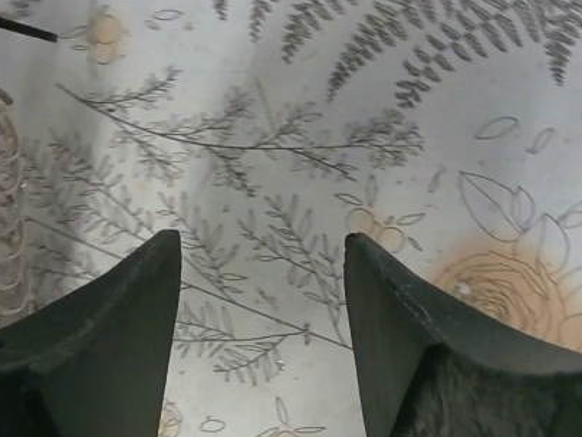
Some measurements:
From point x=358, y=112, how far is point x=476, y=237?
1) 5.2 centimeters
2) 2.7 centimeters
1

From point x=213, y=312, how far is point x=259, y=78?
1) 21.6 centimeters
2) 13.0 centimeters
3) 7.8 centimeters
3

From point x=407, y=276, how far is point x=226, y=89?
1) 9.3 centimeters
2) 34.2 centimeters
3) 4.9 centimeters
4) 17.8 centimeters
1

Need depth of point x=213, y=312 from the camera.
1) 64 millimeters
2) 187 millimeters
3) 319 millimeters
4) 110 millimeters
2

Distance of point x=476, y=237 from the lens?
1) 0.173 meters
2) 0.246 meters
1

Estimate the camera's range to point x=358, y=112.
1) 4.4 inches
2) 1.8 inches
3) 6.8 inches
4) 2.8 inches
3

